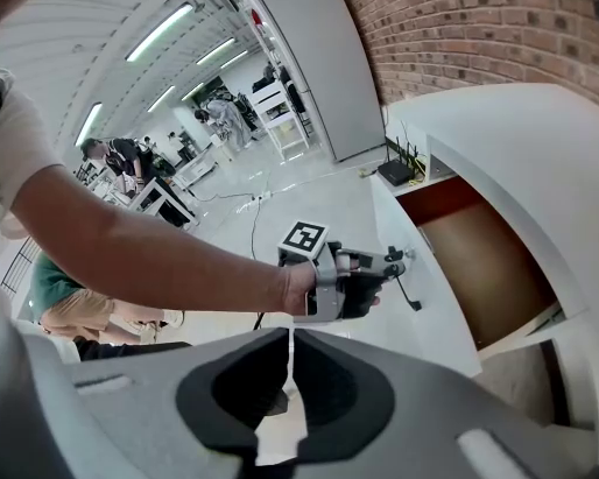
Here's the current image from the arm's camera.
Q: What's the range from the camera to the spot at pixel column 171, row 114? Answer in cm.
A: 384 centimeters.
Q: Tell me the distance from the viewpoint to the spot at pixel column 261, row 247. Answer in cm.
A: 133 centimeters.
Q: Tell me the distance between the camera and the spot at pixel column 322, row 251. Answer in cm.
A: 25 centimeters.
Q: Nearer to camera: the spot at pixel column 310, row 205, or the spot at pixel column 244, row 205?
A: The spot at pixel column 310, row 205.
Q: Find the real distance, not the image one, between the spot at pixel column 248, row 198 and the spot at pixel column 317, row 222. Answer in cm.
A: 103 centimeters.
Q: How far is the spot at pixel column 310, row 205 from the spot at pixel column 244, row 205? Answer in cm.
A: 86 centimeters.
Q: how far away is the spot at pixel column 261, row 247 from the spot at pixel column 322, row 251
Answer in cm.
A: 113 centimeters.
Q: I'd like the distance from the camera to the spot at pixel column 317, row 222. Answer in cm.
A: 125 centimeters.
